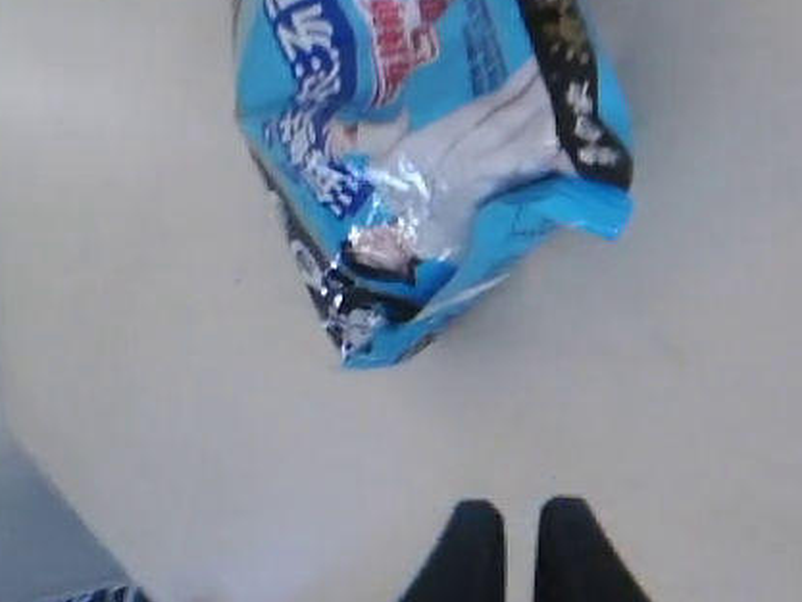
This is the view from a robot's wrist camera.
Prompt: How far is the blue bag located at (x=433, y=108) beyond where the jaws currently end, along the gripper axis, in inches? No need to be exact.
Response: 4 inches

